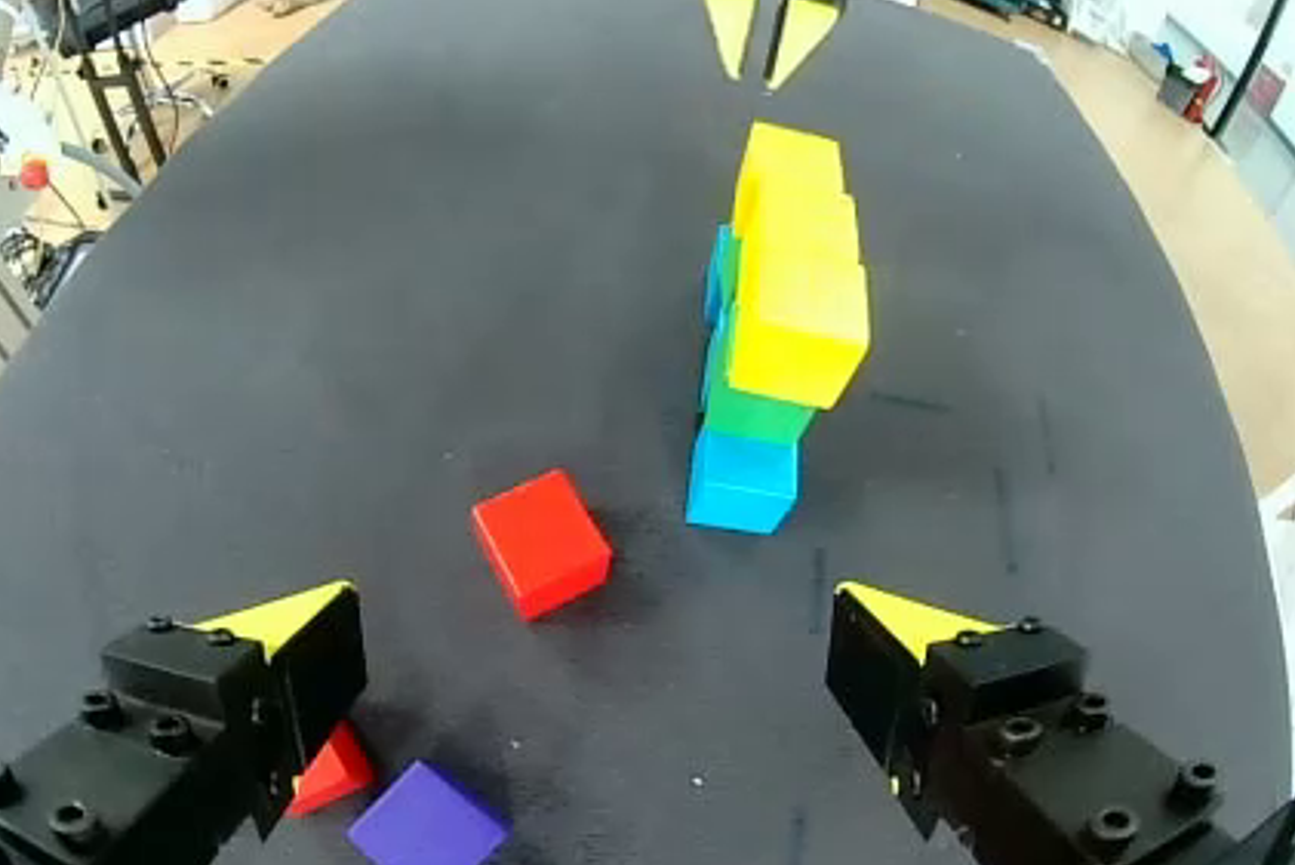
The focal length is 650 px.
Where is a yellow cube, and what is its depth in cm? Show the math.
Pixel: (801, 297)
Opposite edges: (794, 402), (810, 255)
Size in pixels = sqrt((810 - 794)**2 + (402 - 255)**2) = 148 px
Real size ~ 3.9 cm
Distance = focal length * real size / size in pixels = 650 * 3.9 / 148 = 17.1 cm
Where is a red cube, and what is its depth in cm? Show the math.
Pixel: (549, 555)
Opposite edges: (492, 568), (588, 520)
Size in pixels = sqrt((588 - 492)**2 + (568 - 520)**2) = 107 px
Real size ~ 3.0 cm
Distance = focal length * real size / size in pixels = 650 * 3.0 / 107 = 18.2 cm
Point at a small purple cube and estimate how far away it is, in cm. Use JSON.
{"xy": [426, 832], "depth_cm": 12.4}
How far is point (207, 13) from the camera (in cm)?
214.9
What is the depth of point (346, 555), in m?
0.197
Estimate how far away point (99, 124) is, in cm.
161.2
